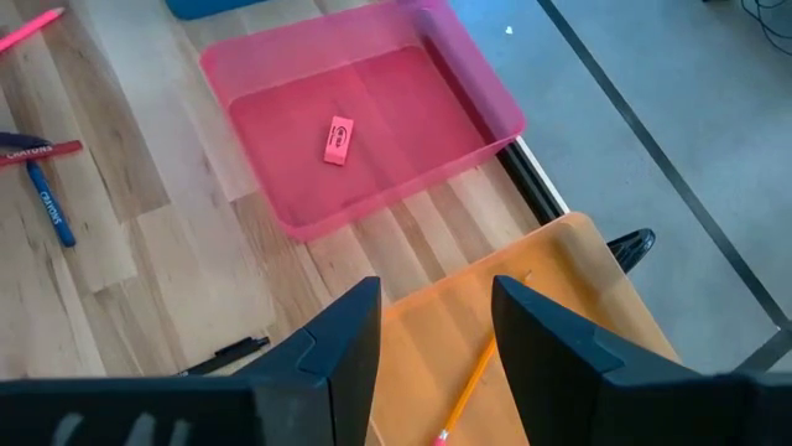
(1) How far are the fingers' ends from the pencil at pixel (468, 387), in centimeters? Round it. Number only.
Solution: 28
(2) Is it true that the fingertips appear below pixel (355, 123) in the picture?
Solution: yes
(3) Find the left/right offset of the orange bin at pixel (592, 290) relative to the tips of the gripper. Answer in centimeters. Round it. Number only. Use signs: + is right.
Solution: +18
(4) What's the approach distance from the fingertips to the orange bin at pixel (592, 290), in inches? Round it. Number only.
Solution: 10
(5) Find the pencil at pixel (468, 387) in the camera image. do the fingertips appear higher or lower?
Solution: higher
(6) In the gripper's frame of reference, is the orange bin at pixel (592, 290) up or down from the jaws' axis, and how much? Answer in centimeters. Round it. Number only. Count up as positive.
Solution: -15
